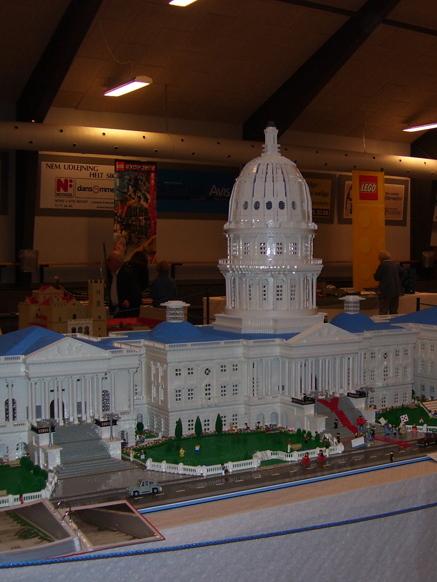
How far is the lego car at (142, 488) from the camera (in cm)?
286.0
